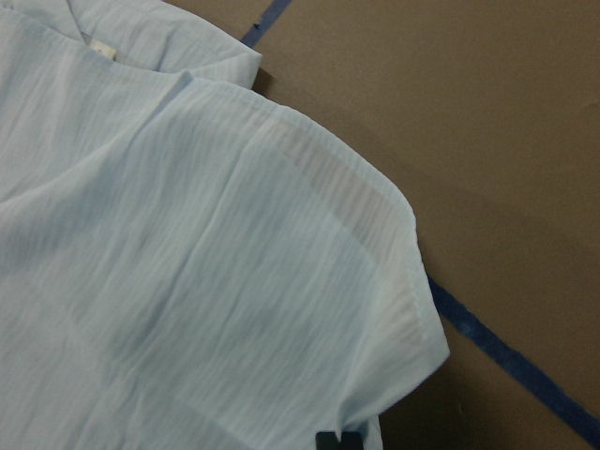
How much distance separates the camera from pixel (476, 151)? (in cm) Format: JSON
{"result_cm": 19.9}
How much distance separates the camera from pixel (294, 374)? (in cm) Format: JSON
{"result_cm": 19.6}
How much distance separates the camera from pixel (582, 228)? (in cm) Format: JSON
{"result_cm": 18.0}
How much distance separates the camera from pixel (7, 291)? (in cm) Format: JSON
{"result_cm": 25.6}
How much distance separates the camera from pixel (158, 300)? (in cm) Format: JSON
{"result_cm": 22.3}
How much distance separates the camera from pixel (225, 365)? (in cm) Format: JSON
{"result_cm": 20.8}
